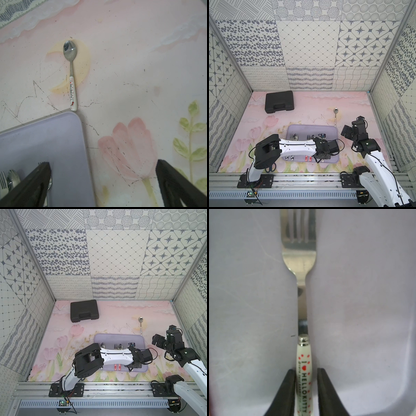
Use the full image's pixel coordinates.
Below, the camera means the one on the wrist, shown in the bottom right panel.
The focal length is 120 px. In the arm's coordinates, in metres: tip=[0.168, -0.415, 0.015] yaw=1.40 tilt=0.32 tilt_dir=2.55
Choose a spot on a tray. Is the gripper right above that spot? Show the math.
Tray: at (367, 299)
Going straight down, the gripper lands at: (306, 375)
Offset right in the picture ≈ 0.047 m
Offset up in the picture ≈ 0.058 m
Picture right, in the arm's axes = (cos(yaw), sin(yaw)) = (cos(1.40), sin(1.40)) = (0.170, 0.985)
Picture up, in the arm's axes = (-sin(yaw), cos(yaw)) = (-0.985, 0.170)
Move = offset right × picture right + offset up × picture up = 0.047 × (0.170, 0.985) + 0.058 × (-0.985, 0.170) = (-0.049, 0.056) m
Target = tip + move = (0.168, -0.415) + (-0.049, 0.056) = (0.119, -0.359) m
Distance to move = √((-0.049)² + 0.056²) = 0.074 m
Lined up (within 0.02 m)? 0.074 ≥ 0.02, so no
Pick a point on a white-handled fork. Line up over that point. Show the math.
White-handled fork: at (302, 309)
Going straight down, the gripper lands at: (306, 375)
Offset right in the picture ≈ -0.003 m
Offset up in the picture ≈ 0.052 m
Picture right, in the arm's axes = (cos(yaw), sin(yaw)) = (cos(1.40), sin(1.40)) = (0.170, 0.985)
Picture up, in the arm's axes = (-sin(yaw), cos(yaw)) = (-0.985, 0.170)
Move = offset right × picture right + offset up × picture up = -0.003 × (0.170, 0.985) + 0.052 × (-0.985, 0.170) = (-0.052, 0.006) m
Target = tip + move = (0.168, -0.415) + (-0.052, 0.006) = (0.116, -0.409) m
Distance to move = √((-0.052)² + 0.006²) = 0.052 m
Lined up before moving (within 0.02 m)? 0.052 ≥ 0.02, so no
